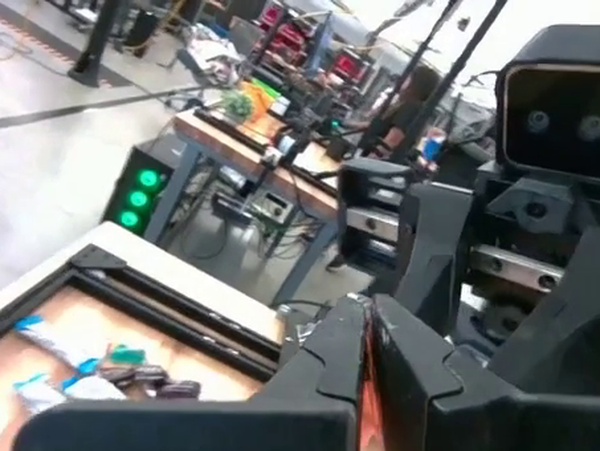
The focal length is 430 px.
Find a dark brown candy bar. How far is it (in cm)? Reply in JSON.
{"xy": [176, 390], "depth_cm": 50.2}
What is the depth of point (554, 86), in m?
0.143
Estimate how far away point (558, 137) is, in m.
0.154
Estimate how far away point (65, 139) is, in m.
2.781
